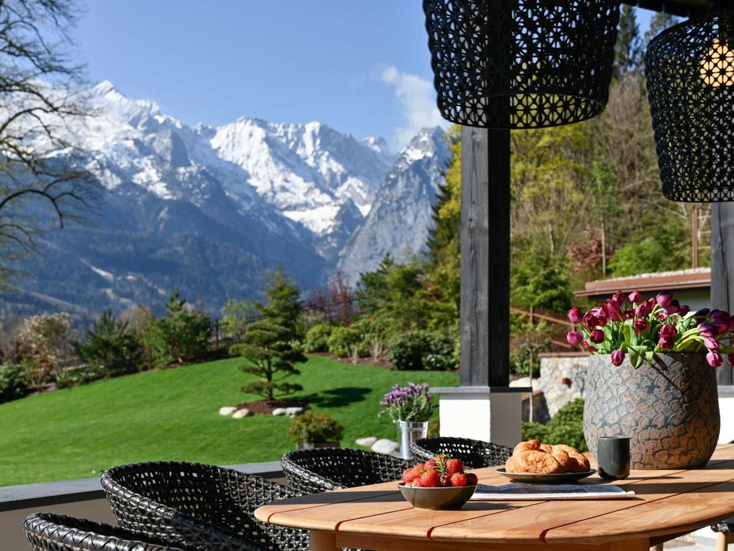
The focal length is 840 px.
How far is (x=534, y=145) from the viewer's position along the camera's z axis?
885 inches

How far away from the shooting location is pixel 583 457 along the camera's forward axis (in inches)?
81.4

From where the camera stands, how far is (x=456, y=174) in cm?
2442

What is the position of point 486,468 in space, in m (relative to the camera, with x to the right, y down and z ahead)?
(0.34, 0.54, 2.36)

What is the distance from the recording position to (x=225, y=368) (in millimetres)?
16265

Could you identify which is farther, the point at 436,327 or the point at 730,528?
the point at 436,327

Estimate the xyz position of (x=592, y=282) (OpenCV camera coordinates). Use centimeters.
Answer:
(388, 12, 1445)

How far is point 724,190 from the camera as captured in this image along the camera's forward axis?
12.6 feet

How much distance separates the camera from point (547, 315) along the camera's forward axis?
51.7ft

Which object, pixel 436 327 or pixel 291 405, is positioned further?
pixel 436 327

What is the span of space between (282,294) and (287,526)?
13536 millimetres

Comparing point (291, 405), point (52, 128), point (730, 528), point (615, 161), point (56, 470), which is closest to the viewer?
point (730, 528)

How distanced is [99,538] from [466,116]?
1394 millimetres

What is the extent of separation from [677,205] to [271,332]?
1022 cm

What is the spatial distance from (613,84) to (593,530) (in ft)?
78.5

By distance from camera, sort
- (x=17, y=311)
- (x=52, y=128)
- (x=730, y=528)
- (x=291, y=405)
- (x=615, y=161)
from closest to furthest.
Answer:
(x=730, y=528)
(x=291, y=405)
(x=52, y=128)
(x=615, y=161)
(x=17, y=311)

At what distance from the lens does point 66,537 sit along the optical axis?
1.33m

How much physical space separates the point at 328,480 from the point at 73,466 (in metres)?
8.59

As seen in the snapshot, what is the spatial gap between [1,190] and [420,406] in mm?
13359

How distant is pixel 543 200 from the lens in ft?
72.4

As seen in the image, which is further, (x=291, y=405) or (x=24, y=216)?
(x=24, y=216)

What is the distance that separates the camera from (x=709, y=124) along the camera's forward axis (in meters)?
2.94

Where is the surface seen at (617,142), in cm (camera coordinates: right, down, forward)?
(624, -332, 2095)
